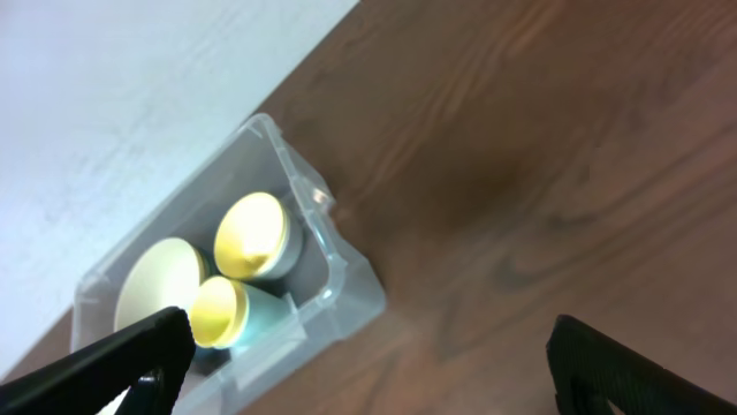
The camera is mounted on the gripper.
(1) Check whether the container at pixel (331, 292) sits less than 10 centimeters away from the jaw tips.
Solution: nope
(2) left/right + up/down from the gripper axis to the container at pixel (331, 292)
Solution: 3.0 centimeters to the left, 12.5 centimeters down
